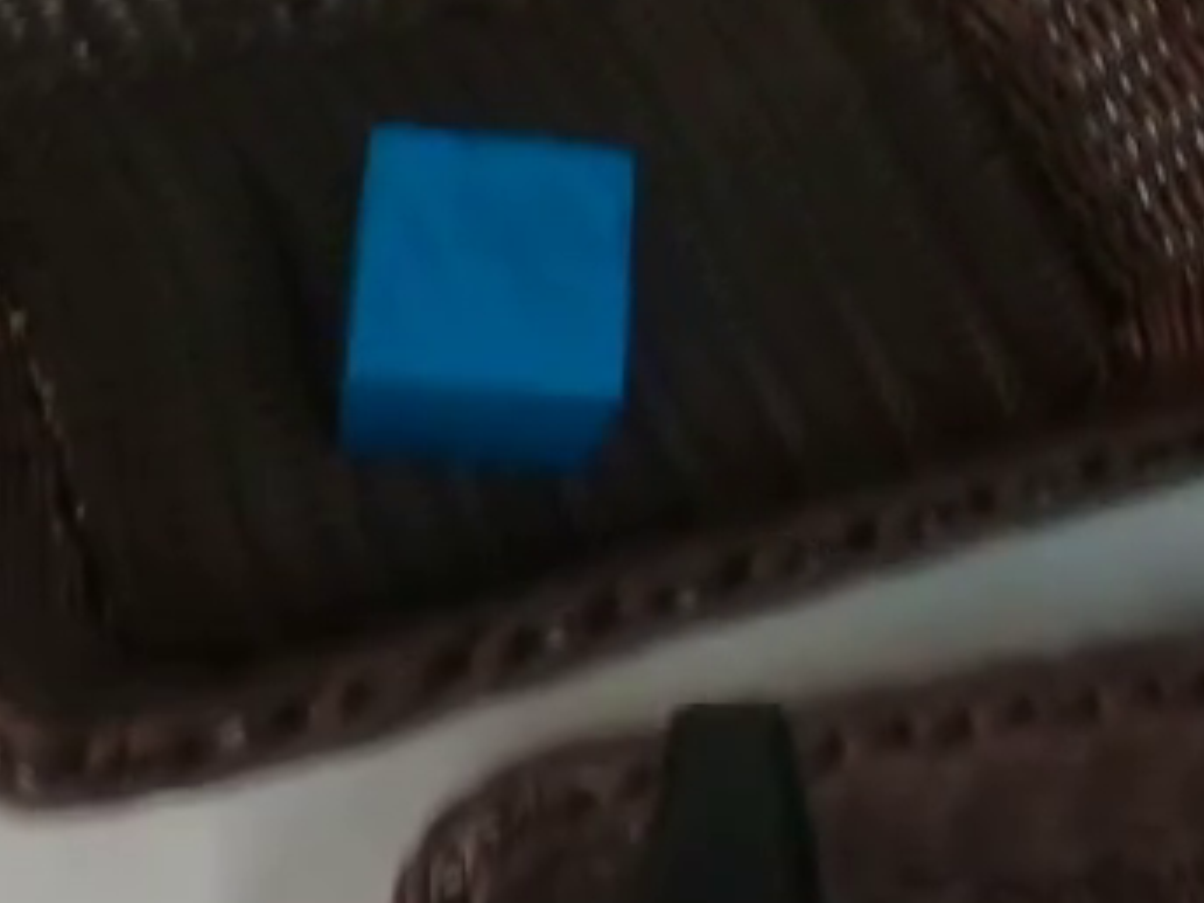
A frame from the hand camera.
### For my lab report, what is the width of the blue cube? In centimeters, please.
4.9 cm

